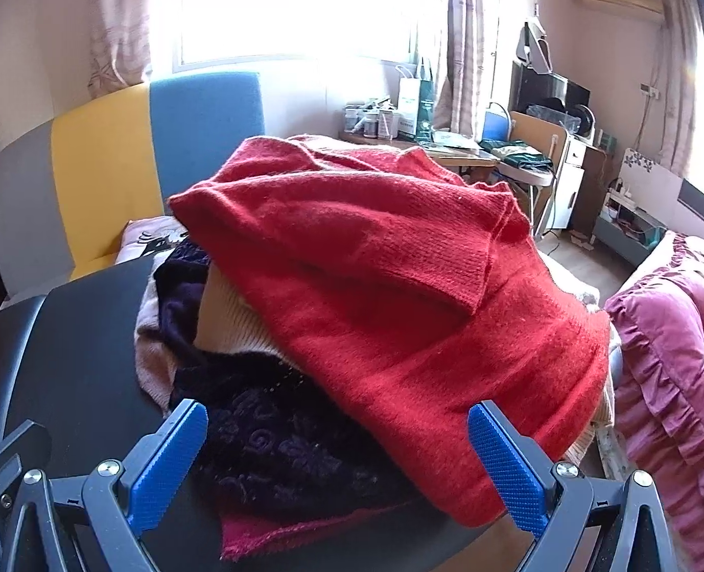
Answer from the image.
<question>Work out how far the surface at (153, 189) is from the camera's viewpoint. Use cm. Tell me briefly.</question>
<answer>Approximately 83.1 cm.</answer>
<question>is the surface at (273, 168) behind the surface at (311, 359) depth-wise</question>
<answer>yes</answer>
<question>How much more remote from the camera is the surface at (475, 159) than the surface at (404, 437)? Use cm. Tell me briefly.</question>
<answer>Roughly 94.1 cm.</answer>
